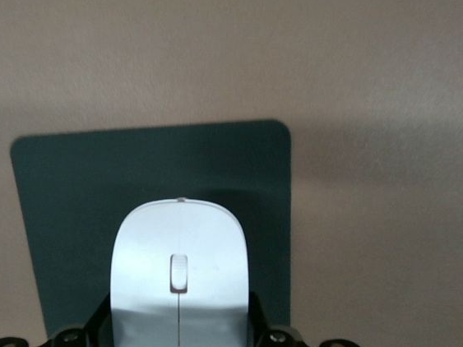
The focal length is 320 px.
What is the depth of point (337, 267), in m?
0.18
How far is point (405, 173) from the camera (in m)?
0.17
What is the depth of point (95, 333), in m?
0.12
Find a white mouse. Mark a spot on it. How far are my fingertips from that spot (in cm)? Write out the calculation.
Where the fingertips would meet: at (182, 318), depth ≈ 16.4 cm
White mouse: at (180, 280), depth ≈ 12.3 cm
Ahead = object depth − fingertip depth = 12.3 − 16.4 = -4.1 cm
Right of the fingertips ≈ 0.2 cm
Down from the fingertips ≈ -3.0 cm
Straight-line distance = √(ahead² + right² + down²) = √((-4.1)² + 0.2² + (-3.0)²) = 5.1 cm
